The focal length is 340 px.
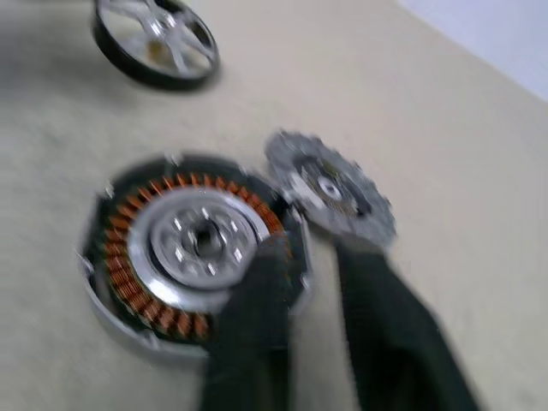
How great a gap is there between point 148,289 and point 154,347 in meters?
0.02

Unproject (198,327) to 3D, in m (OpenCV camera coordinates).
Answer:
(-0.020, 0.033, 0.093)

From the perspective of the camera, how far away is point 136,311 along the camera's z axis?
3.60 inches

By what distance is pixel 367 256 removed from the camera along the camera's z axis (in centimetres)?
8.0

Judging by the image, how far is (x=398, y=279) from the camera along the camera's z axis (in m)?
0.07

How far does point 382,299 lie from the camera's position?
6.7 centimetres

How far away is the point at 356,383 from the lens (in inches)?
2.78

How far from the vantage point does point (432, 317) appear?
6.6 cm

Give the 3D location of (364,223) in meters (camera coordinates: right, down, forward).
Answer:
(0.040, 0.006, 0.143)

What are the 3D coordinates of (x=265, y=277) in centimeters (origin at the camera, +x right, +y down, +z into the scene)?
(-0.1, 1.6, 8.0)

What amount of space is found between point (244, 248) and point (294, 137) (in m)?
0.07

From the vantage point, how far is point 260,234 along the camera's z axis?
115 millimetres

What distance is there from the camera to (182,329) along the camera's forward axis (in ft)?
0.30

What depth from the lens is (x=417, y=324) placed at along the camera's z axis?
0.06m
